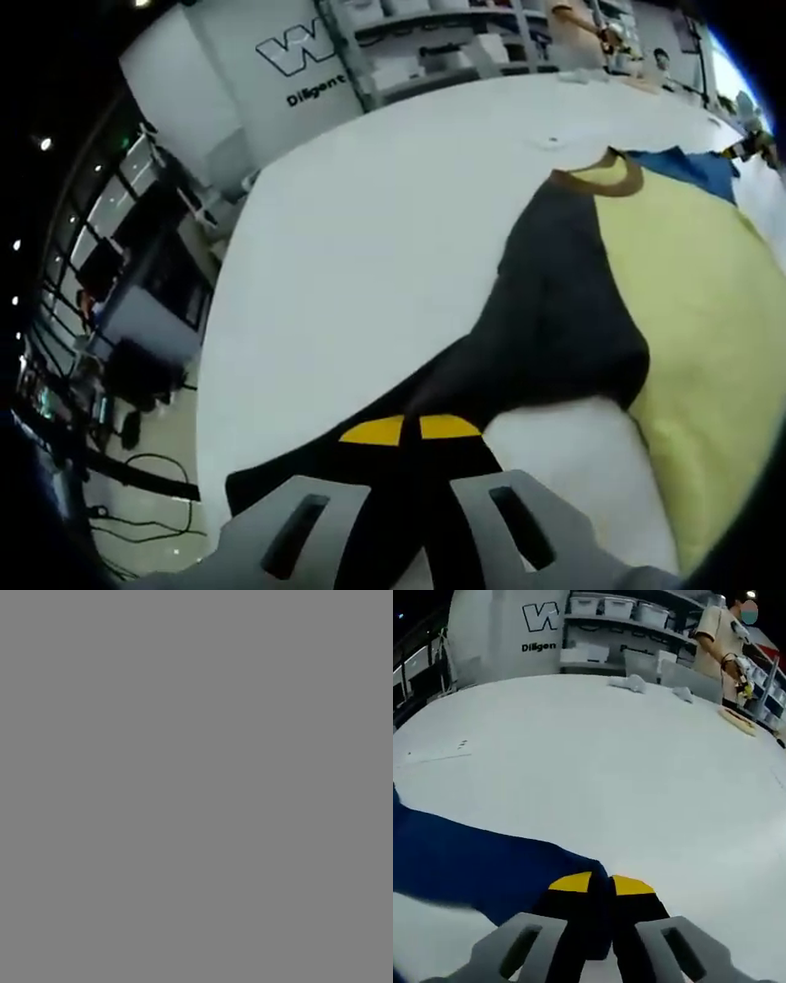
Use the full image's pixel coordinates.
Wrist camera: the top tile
In the real scene, point (x=273, y=219) and point (x=438, y=158) are separated by 0.249 m, point to point.
The camera depth at point (x=209, y=217) is 1.620 m.
From the viewpoint of this photo, point (x=438, y=158) is 0.291 m away.
The z-distance from the camera to point (x=603, y=171) is 0.183 m.
A string stretched from point (x=209, y=217) to point (x=603, y=171) would measure 2.297 m.
Point (x=548, y=391) appears at a camera distance of 0.103 m.
